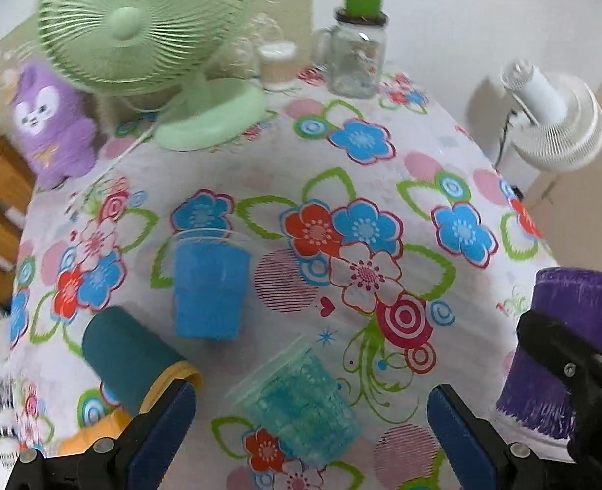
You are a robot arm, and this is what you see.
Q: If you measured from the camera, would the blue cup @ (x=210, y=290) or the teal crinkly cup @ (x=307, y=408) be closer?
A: the teal crinkly cup
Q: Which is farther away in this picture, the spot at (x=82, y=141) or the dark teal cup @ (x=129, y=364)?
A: the spot at (x=82, y=141)
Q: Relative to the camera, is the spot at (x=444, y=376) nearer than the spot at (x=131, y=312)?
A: yep
